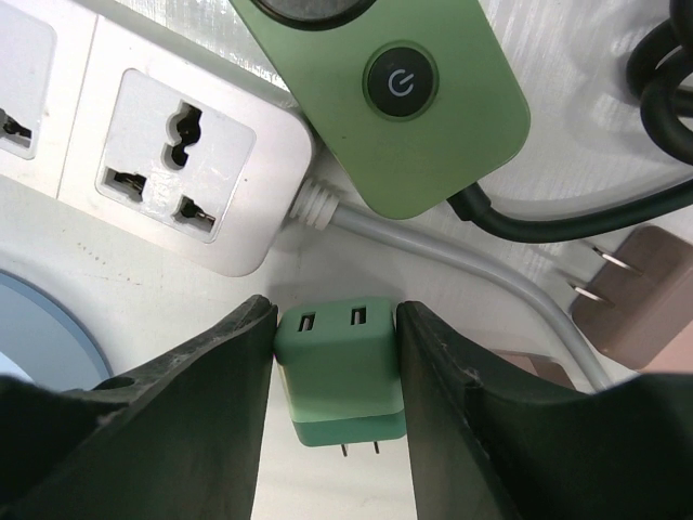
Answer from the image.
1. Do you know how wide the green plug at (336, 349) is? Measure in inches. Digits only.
1.4
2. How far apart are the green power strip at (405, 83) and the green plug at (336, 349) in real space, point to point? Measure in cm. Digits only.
7.6
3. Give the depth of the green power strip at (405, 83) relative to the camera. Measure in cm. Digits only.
9.7
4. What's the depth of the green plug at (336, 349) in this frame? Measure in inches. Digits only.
5.0
